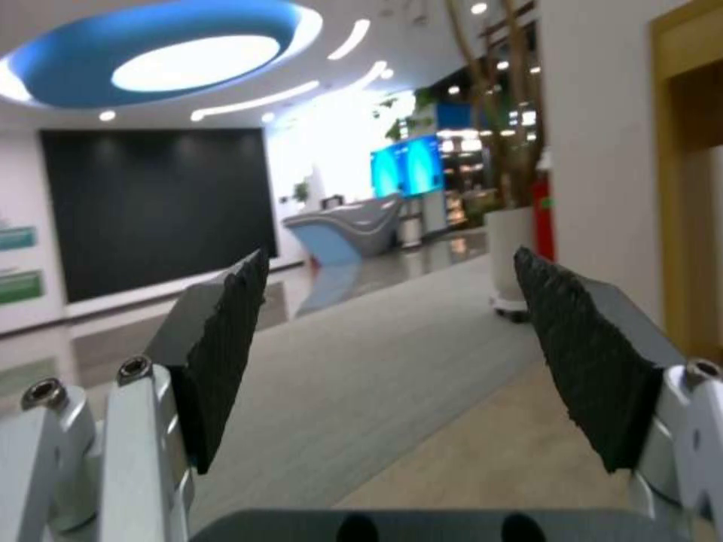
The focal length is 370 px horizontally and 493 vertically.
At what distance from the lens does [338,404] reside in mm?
1508

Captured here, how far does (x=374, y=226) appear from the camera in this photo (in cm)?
709.5

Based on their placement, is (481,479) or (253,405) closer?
(481,479)

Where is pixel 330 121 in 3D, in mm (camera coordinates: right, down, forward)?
(-572, -1962, 6299)

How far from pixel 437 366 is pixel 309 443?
2.233 ft

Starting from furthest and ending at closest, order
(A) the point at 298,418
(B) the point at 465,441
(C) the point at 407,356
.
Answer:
(C) the point at 407,356, (A) the point at 298,418, (B) the point at 465,441

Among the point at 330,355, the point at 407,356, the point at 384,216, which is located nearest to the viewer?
the point at 407,356

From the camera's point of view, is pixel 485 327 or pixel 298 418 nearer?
pixel 298 418

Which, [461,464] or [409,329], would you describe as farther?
[409,329]

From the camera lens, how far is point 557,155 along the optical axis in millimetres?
1573

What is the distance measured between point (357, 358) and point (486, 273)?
1.928 metres

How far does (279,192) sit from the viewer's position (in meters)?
6.400

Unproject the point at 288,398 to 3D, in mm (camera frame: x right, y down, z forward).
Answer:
(-341, 439, 1655)

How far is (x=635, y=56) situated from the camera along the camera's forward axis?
132.4 cm

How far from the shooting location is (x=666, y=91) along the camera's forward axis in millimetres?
770

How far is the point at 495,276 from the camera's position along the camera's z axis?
2085 millimetres

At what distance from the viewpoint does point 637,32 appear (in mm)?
1304

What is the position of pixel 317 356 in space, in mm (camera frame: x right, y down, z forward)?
(-272, 382, 2156)

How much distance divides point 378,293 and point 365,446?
8.289ft

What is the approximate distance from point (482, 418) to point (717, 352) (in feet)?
2.122

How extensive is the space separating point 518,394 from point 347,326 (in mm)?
1521

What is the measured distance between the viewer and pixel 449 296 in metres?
2.937

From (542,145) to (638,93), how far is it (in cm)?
58.1
